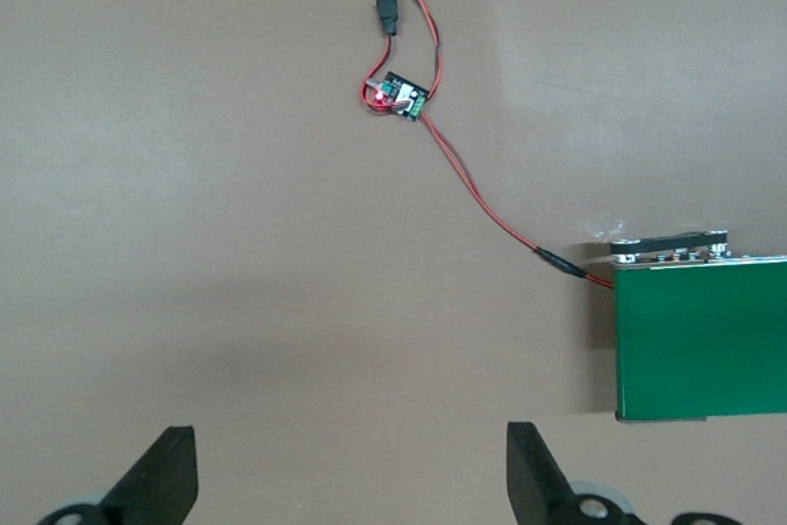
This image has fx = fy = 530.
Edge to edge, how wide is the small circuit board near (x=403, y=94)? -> Approx. 3.5 cm.
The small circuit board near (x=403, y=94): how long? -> Approx. 5.0 cm.
